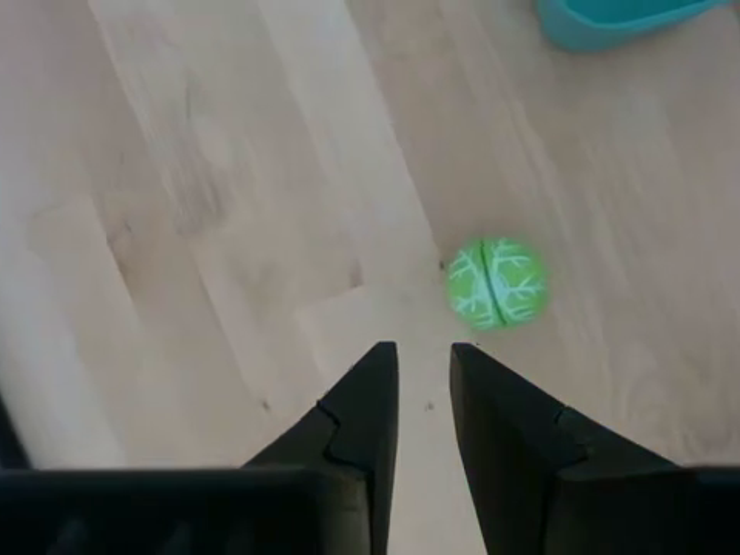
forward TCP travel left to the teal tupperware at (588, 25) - 6 inches
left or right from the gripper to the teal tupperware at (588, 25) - right
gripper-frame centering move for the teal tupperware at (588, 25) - 3 inches right, then 3 inches up
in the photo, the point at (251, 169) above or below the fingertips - above
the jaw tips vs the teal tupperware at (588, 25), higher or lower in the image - lower
